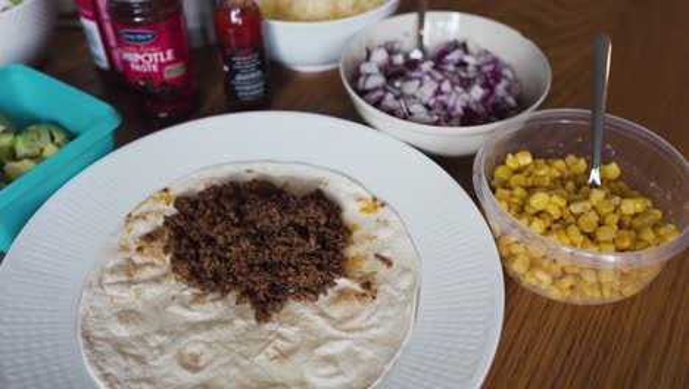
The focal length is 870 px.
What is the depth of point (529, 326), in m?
0.485
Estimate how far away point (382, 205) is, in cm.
53.4
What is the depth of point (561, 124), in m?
0.555
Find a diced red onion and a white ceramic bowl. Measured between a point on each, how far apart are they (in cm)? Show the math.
Diced red onion: at (439, 84), depth ~ 59.2 cm
White ceramic bowl: at (435, 37), depth ~ 64.0 cm
Offset across the image ~ 4.1 cm
Depth offset = 64.0 - 59.2 = 4.8 cm
Total distance = sqrt(offset across the image**2 + depth offset**2) = sqrt(4.1**2 + 4.8**2) = 6.3 cm
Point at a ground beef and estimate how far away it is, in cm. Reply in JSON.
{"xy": [258, 243], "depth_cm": 51.0}
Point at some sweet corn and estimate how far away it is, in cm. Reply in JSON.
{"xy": [576, 226], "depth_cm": 49.1}
